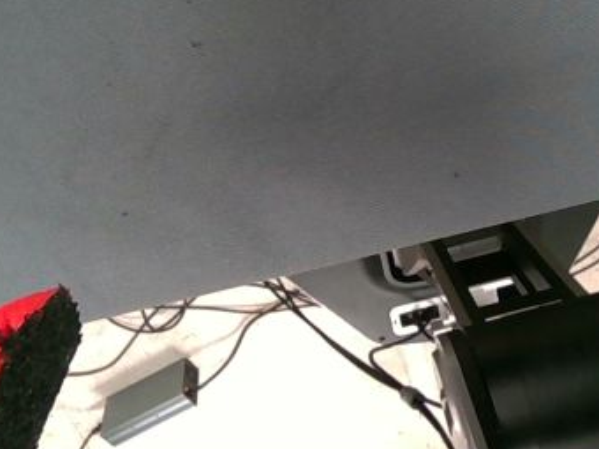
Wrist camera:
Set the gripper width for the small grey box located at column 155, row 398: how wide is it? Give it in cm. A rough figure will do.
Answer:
Around 10 cm
